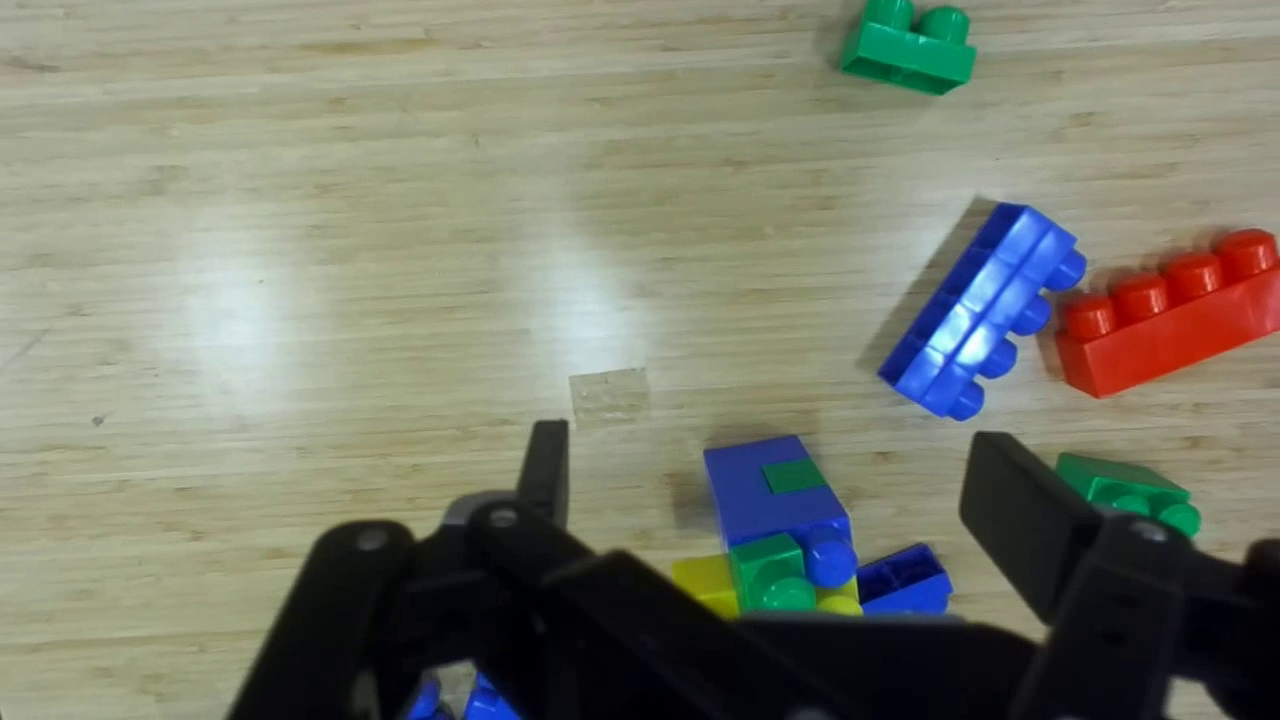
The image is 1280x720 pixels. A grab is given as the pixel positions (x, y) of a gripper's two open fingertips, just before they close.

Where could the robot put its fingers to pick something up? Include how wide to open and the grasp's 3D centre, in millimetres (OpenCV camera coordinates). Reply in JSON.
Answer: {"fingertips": [[722, 592], [855, 519]], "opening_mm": 73, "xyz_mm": [71, 93, 352]}

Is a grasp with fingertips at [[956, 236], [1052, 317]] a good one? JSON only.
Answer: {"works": true}

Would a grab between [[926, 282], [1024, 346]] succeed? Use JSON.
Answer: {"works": true}

